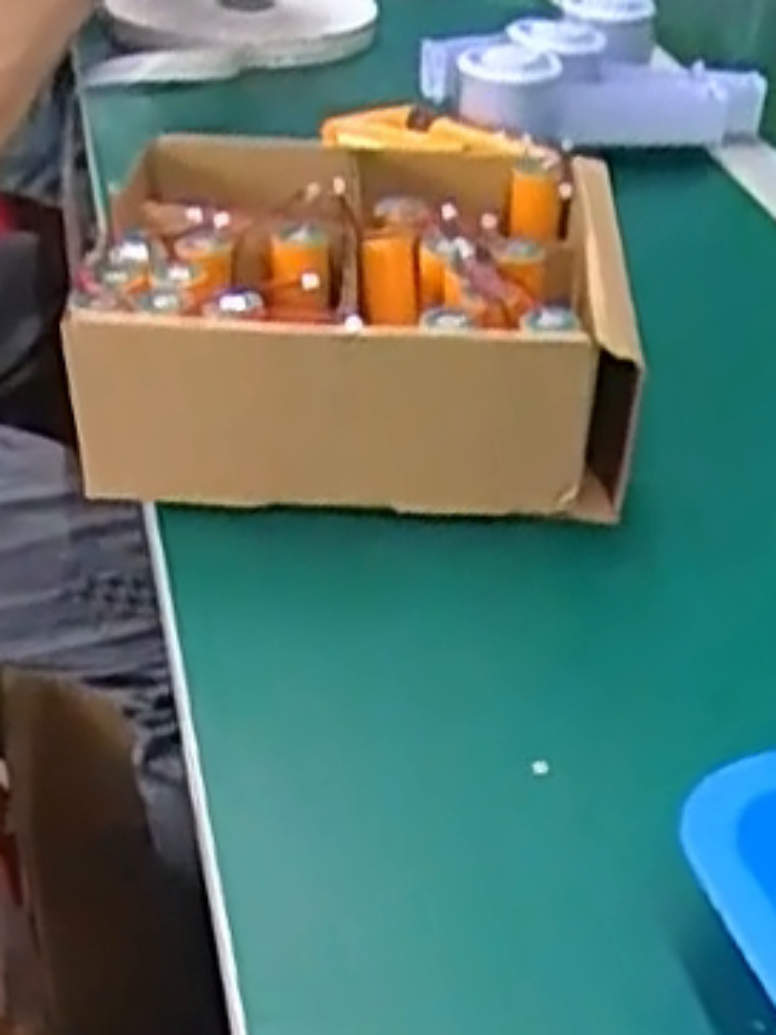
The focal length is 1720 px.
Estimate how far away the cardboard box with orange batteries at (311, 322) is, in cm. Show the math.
Edges: (62, 322), (641, 348)
Physical size ≈ 22.8 cm
Size in pixels = √((641 − 62)² + (348 − 322)²) = 580 px
Distance from the camera = focal length × physical size / size in pixels = 1720 × 22.8 / 580 = 67.6 cm
